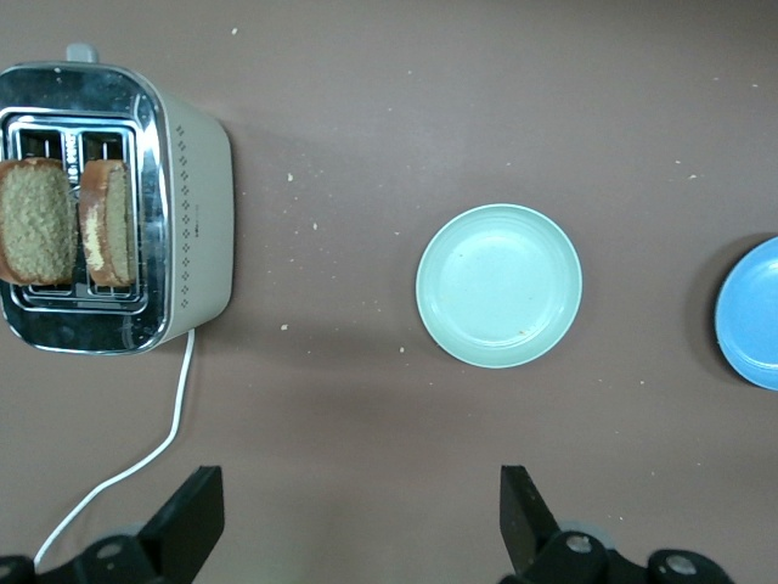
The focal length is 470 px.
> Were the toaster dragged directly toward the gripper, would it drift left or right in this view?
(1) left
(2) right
2
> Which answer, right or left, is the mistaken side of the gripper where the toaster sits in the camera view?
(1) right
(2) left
1
